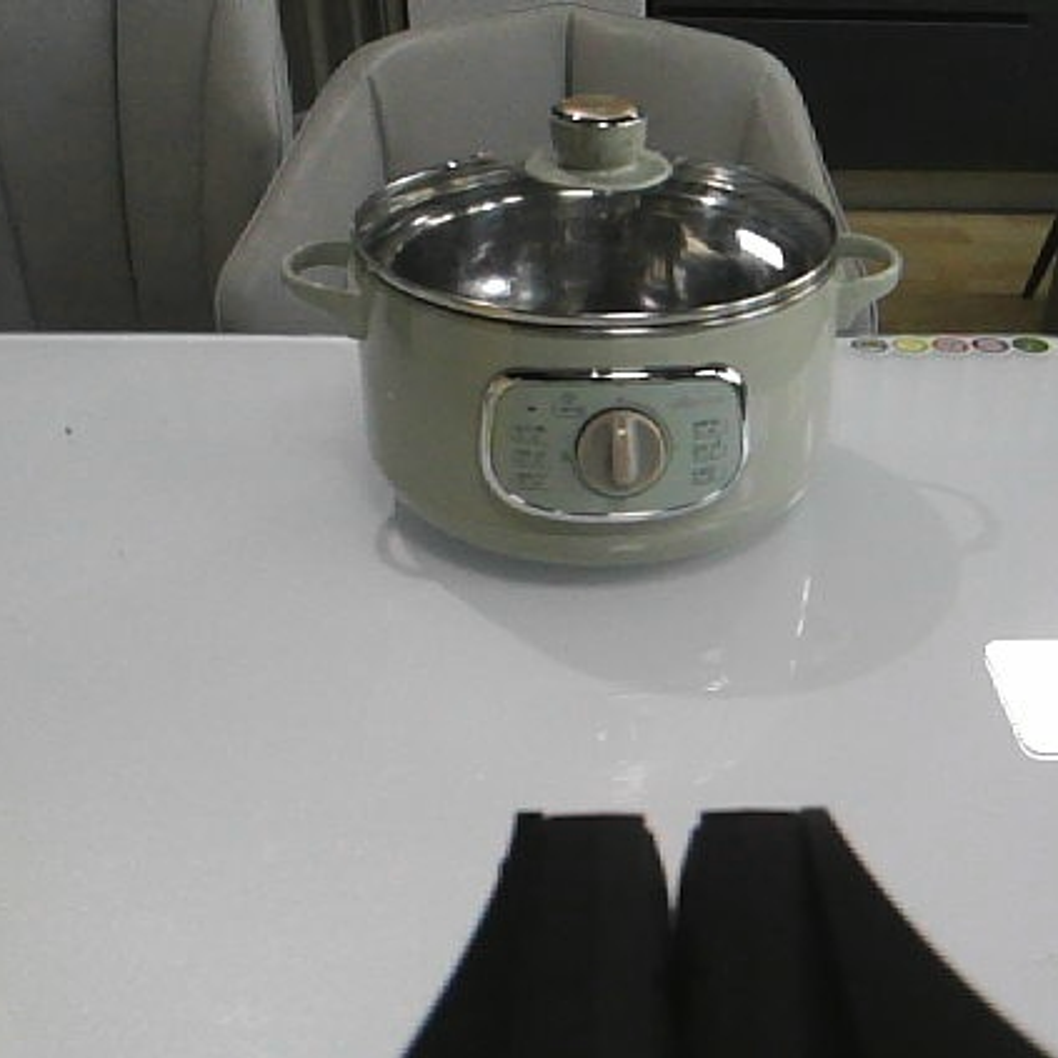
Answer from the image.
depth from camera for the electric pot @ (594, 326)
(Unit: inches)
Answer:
20.4 in
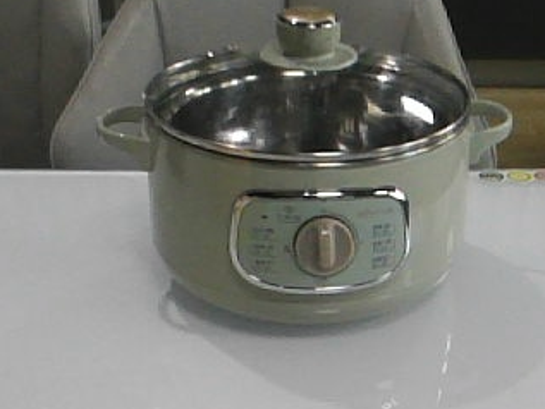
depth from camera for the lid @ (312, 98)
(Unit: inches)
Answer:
23.1 in
